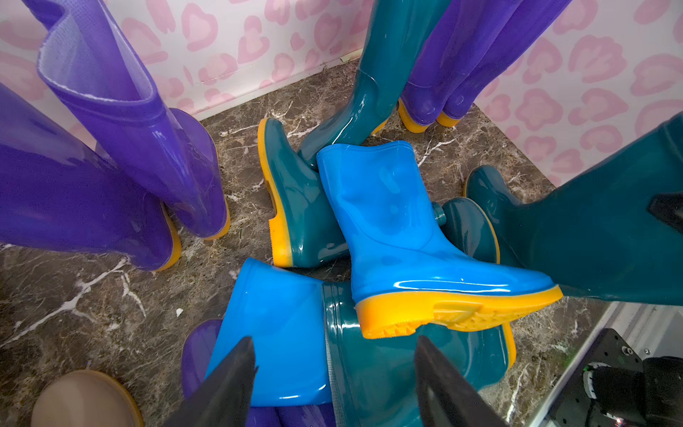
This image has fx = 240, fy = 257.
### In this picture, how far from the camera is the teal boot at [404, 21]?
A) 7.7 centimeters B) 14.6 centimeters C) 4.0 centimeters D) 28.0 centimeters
D

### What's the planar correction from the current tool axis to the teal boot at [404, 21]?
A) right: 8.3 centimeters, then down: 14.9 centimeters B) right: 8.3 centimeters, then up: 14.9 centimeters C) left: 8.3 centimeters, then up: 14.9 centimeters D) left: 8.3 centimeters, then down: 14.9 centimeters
B

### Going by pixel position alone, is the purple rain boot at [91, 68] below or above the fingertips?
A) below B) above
B

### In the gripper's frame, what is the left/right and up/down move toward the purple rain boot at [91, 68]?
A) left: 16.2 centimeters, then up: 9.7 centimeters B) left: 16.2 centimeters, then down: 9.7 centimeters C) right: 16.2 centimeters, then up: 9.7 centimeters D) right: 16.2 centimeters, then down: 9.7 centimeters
A

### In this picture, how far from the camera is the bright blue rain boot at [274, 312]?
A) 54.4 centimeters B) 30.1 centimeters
B

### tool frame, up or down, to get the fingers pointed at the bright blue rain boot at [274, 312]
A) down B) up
A

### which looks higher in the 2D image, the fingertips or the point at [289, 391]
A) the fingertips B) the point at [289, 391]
A

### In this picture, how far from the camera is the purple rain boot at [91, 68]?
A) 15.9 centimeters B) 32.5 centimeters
A

